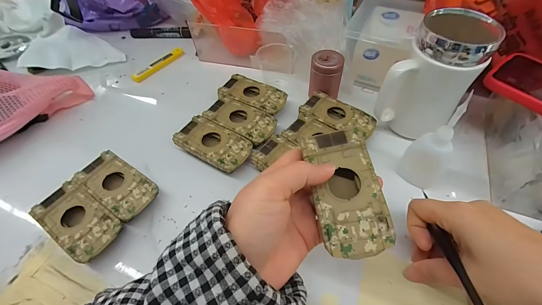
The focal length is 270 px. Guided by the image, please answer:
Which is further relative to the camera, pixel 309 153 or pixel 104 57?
pixel 104 57

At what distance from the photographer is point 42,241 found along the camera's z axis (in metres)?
0.29

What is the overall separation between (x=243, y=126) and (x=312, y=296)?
0.685 feet

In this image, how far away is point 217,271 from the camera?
15.2cm

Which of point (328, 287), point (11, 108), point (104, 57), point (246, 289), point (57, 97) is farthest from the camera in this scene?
point (104, 57)

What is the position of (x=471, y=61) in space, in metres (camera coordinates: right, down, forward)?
(0.204, -0.092, 0.272)

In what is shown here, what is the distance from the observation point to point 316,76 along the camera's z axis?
0.38 m

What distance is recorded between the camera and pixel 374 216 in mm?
191

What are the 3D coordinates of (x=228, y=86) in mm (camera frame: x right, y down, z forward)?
(-64, -99, 400)

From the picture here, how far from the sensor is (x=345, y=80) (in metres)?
0.41

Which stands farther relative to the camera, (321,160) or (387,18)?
(387,18)

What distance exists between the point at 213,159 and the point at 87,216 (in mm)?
142

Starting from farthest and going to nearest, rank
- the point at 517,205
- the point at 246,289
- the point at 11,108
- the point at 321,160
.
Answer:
the point at 11,108
the point at 517,205
the point at 321,160
the point at 246,289

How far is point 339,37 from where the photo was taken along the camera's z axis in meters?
0.38

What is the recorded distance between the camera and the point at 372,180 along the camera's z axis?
201 mm

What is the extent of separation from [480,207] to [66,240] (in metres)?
0.37

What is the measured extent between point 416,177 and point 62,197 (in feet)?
1.29

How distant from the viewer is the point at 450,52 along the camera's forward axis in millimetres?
271

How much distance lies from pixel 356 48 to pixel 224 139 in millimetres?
235

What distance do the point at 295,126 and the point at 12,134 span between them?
0.38m

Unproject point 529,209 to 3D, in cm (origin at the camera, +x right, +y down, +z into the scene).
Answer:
(27.8, 6.2, 28.8)

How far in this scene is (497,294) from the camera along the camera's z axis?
18.3 cm
